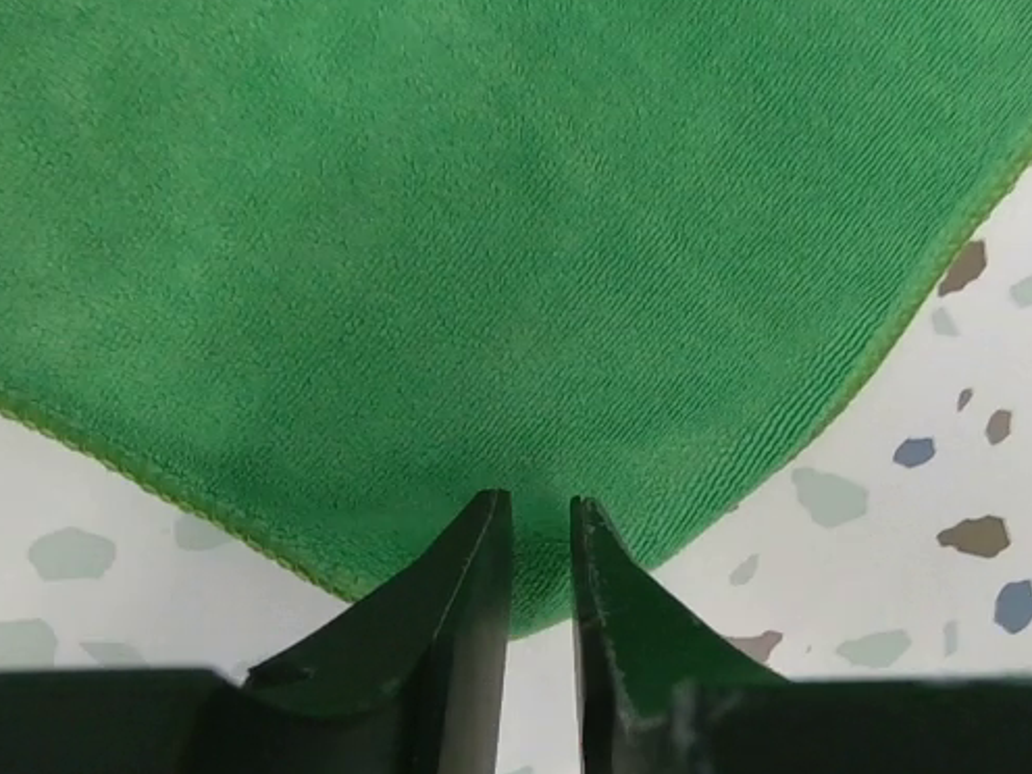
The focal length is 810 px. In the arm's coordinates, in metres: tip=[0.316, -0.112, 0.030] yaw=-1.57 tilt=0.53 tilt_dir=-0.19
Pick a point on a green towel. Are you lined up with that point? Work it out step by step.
Green towel: at (346, 200)
Going straight down, the gripper lands at: (533, 477)
Error right in the picture ≈ -0.032 m
Error up in the picture ≈ 0.054 m
Picture right, in the arm's axes = (cos(yaw), sin(yaw)) = (cos(-1.57), sin(-1.57)) = (0.001, -1.000)
Picture up, in the arm's axes = (-sin(yaw), cos(yaw)) = (1.000, 0.001)
Move = error right · picture right + error up · picture up = -0.032 · (0.001, -1.000) + 0.054 · (1.000, 0.001) = (0.054, 0.032) m
New position = tip + move = (0.316, -0.112) + (0.054, 0.032) = (0.370, -0.080) m
Distance to move = √(0.054² + 0.032²) = 0.063 m
Lined up (within 0.02 m)? 0.063 ≥ 0.02, so no
